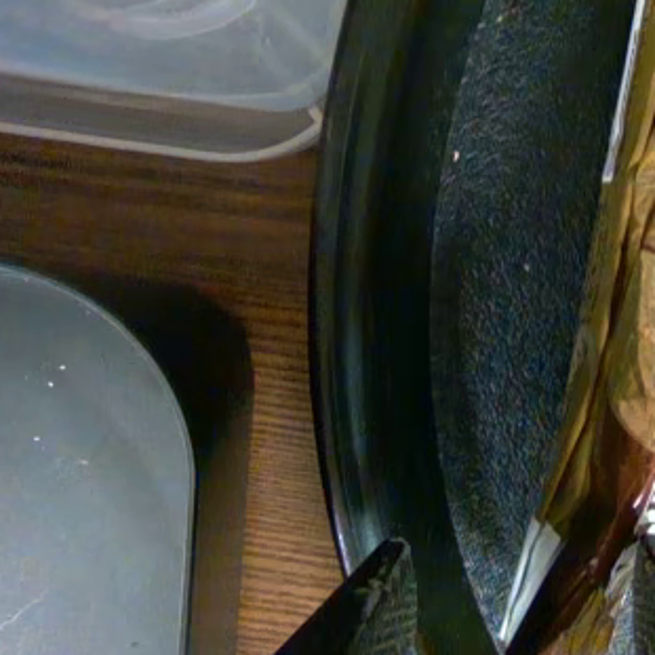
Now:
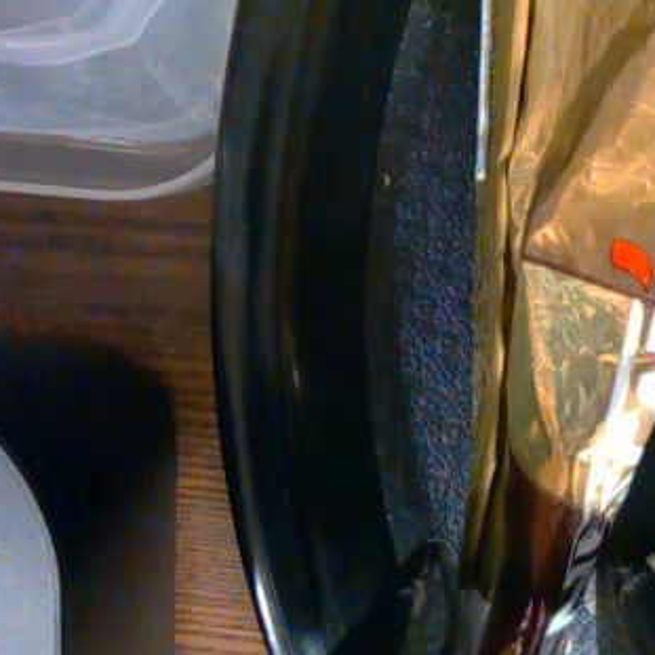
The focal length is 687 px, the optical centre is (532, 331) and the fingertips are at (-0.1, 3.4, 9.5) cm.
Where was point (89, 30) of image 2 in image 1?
[205, 8]
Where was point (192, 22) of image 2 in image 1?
[296, 5]
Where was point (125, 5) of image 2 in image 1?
out of view
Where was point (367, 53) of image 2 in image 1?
[447, 43]
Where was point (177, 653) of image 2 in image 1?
[243, 573]
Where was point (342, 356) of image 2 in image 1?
[410, 310]
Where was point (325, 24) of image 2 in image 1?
[418, 15]
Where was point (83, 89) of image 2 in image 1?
[197, 62]
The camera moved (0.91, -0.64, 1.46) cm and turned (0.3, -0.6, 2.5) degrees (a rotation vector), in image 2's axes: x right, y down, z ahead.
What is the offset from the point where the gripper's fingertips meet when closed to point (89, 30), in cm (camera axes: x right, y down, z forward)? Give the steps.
In image 1: (205, 8)
Lens distortion: small
With the camera's turn undone = (205, 8) rotated by (-0.3, 0.6, -2.5) degrees = (201, 28)
Disparity in x = 201 - 89 = 112 px
Pixels from centre = 201 - 532 = -331 px
Depth = (focal length · move right - pixels from centre · move ahead) / disparity = (687 · 0.91 - (-331) · 1.46) / 112 = (625.17 - (-483.26)) / 112 = 1108.43 / 112 = 9.9 cm
Right of the camera = (x - centre x) · depth / focal length = (89 - 532) · 9.9 / 687 = -6.4 cm
Down from the camera = (y - centre y) · depth / focal length = (30 - 331) · 9.9 / 687 = -4.3 cm
Offset = (right, down, depth) - fingertips = (-6.4, -4.3, 9.9) - (-0.1, 3.4, 9.5) = (-6.3, -7.7, 0.4) cm
Would closing now pinch that exact spot? no
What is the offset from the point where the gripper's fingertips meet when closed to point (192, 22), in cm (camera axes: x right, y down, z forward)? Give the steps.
In image 1: (296, 5)
Lens distortion: small
With the camera's turn undone = (296, 5) rotated by (-0.3, 0.6, -2.5) degrees = (291, 21)
Disparity in x = 291 - 192 = 99 px
Pixels from centre = 291 - 532 = -241 px
Depth = (focal length · move right - pixels from centre · move ahead) / disparity = (687 · 0.91 - (-241) · 1.46) / 99 = (625.17 - (-351.86)) / 99 = 977.03 / 99 = 9.9 cm
Right of the camera = (x - centre x) · depth / focal length = (192 - 532) · 9.9 / 687 = -4.9 cm
Down from the camera = (y - centre y) · depth / focal length = (22 - 331) · 9.9 / 687 = -4.5 cm
Offset = (right, down, depth) - fingertips = (-4.9, -4.5, 9.9) - (-0.1, 3.4, 9.5) = (-4.8, -7.9, 0.4) cm
Would closing now pinch that exact spot? no
